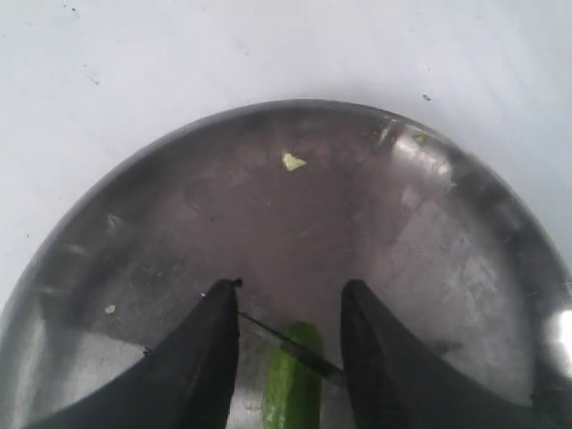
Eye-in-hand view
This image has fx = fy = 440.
- depth from camera for the point at (492, 44)
I need it in meters.
- about 0.263 metres
- distance from camera to the point at (329, 94)? I need it in meters.
- about 0.230 metres
- Which sits in front relative to the camera, the point at (416, 263) or the point at (94, 253)?
- the point at (94, 253)
- depth from camera for the point at (500, 238)
I need it in meters.
- about 0.222 metres
- What's the range from the camera to the point at (462, 327)? I need it in meters.
- about 0.214 metres
